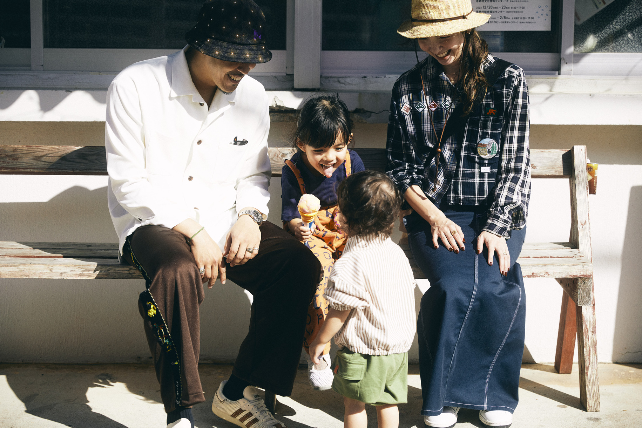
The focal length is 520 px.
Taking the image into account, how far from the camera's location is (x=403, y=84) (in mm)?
2500

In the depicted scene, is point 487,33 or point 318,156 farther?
point 487,33

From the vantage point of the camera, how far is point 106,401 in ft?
8.04

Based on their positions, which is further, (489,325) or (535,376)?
(535,376)

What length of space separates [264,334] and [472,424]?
99 cm

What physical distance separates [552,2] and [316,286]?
7.30ft

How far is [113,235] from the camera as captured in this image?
9.80 feet

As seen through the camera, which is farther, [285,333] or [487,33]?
[487,33]

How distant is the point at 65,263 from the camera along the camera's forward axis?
2256 mm

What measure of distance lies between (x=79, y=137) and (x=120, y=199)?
1.05 m

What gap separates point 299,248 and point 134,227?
0.68m

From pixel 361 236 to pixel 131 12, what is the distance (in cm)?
206

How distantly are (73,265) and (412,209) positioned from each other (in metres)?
1.54

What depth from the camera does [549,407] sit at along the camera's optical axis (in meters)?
2.45

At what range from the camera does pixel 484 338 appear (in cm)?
217

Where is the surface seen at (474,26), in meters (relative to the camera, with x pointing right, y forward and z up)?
(0.67, 2.28, 0.82)

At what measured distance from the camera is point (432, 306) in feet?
7.11

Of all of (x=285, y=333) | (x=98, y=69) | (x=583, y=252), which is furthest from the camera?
(x=98, y=69)

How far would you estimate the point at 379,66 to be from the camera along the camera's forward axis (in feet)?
9.95

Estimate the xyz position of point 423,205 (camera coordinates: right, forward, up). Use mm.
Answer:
(462, 2355, 40)

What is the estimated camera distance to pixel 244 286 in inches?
88.9

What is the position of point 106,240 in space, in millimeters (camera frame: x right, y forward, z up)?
(-1229, 2979, -153)

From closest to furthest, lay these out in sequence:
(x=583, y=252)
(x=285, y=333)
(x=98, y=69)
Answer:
(x=285, y=333) < (x=583, y=252) < (x=98, y=69)
